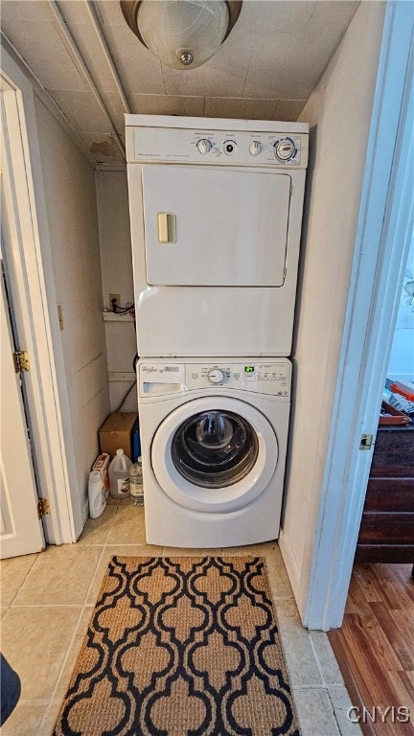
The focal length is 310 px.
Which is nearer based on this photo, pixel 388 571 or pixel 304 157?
pixel 304 157

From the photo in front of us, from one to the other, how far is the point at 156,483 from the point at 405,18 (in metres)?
1.74

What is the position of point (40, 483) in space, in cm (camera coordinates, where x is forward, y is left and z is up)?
(156, 84, -58)

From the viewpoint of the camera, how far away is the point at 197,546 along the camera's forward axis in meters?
1.59

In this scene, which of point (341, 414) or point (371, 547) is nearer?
point (341, 414)

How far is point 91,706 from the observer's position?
1021mm

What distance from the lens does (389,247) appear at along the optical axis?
87 cm

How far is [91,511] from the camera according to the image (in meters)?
1.83

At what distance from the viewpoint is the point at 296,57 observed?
109 centimetres

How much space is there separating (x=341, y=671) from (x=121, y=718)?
2.54 ft

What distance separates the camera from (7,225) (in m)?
1.25

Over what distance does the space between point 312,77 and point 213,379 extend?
1.25 meters

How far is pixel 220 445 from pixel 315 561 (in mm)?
672

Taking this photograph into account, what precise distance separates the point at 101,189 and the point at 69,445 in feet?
5.68

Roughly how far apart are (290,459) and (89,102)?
1.89 metres

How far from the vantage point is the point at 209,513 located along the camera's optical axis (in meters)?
1.54

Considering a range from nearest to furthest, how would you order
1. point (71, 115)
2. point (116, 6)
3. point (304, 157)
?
point (116, 6)
point (304, 157)
point (71, 115)

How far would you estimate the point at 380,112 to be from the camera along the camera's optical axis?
2.62ft

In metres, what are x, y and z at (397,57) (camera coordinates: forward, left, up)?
(0.77, -0.47, 0.77)

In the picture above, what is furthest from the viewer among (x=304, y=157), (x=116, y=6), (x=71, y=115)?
(x=71, y=115)

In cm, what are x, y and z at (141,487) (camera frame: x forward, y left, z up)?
(195, 41, -75)

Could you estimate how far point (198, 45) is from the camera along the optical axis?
92 centimetres

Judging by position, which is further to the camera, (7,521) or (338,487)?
(7,521)
